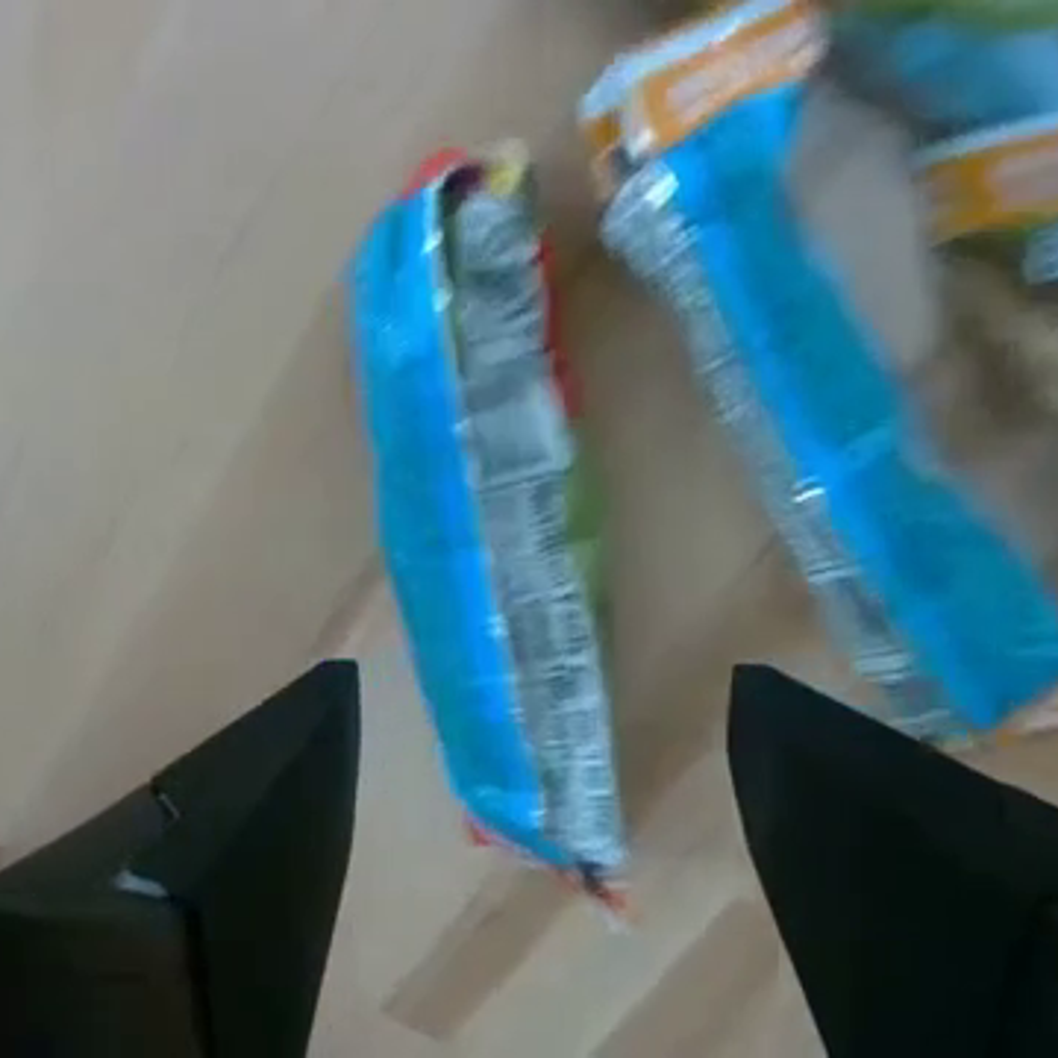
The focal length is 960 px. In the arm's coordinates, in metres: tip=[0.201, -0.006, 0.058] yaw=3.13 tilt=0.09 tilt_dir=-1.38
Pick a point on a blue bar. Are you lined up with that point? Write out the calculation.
Blue bar: pixel (495, 530)
Where the gripper would land: (528, 590)
Error right in the picture ≈ -0.005 m
Error up in the picture ≈ 0.010 m
Picture right, in the arm's axes = (cos(yaw), sin(yaw)) = (cos(3.13), sin(3.13)) = (-1.000, 0.012)
Picture up, in the arm's axes = (-sin(yaw), cos(yaw)) = (-0.012, -1.000)
Move = error right · picture right + error up · picture up = -0.005 · (-1.000, 0.012) + 0.010 · (-0.012, -1.000) = (0.005, -0.010) m
Target = tip + move = (0.201, -0.006) + (0.005, -0.010) = (0.206, -0.016) m
Distance to move = √(0.005² + (-0.010)²) = 0.011 m
Lined up (within 0.02 m)? 0.011 < 0.02, so yes
